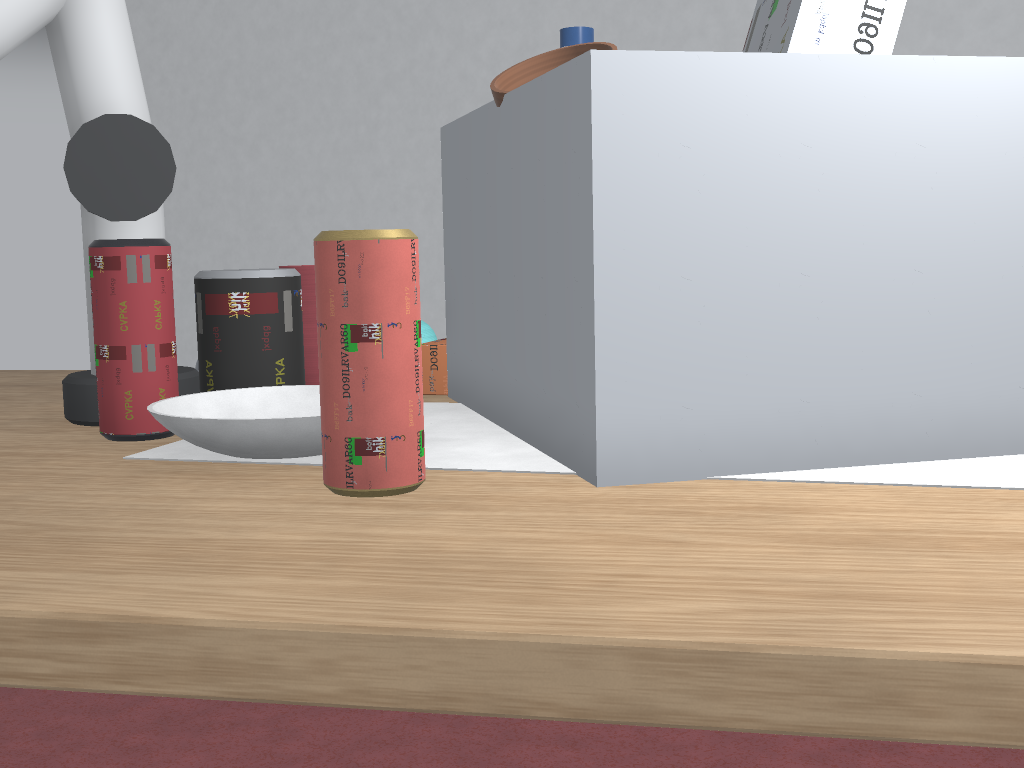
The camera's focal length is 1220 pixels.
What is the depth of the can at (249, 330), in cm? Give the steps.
True size ≈ 8.0 cm
Endpoints: (246, 269), (252, 386)
Apparent size = sqrt((252 - 246)^2 + (386 - 269)^2) = 117 px
Distance = focal length * true size / apparent size = 1220 * 8.0 / 117 = 83.4 cm
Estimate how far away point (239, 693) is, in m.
0.417
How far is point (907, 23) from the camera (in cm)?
418.1
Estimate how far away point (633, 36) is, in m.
4.689
